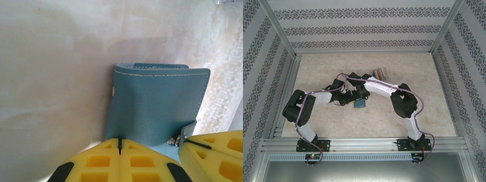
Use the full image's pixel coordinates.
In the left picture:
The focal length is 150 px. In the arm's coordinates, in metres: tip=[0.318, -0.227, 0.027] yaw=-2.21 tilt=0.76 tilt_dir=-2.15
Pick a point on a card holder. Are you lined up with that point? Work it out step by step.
Card holder: at (159, 102)
Going straight down, the gripper lands at: (107, 136)
Error right in the picture ≈ 0.022 m
Error up in the picture ≈ 0.028 m
Picture right, in the arm's axes = (cos(yaw), sin(yaw)) = (cos(-2.21), sin(-2.21)) = (-0.597, -0.803)
Picture up, in the arm's axes = (-sin(yaw), cos(yaw)) = (0.803, -0.597)
Move = error right × picture right + error up × picture up = 0.022 × (-0.597, -0.803) + 0.028 × (0.803, -0.597) = (0.009, -0.034) m
Target = tip + move = (0.318, -0.227) + (0.009, -0.034) = (0.327, -0.261) m
Distance to move = √(0.009² + (-0.034)²) = 0.035 m
Lined up (within 0.02 m)? 0.035 ≥ 0.02, so no
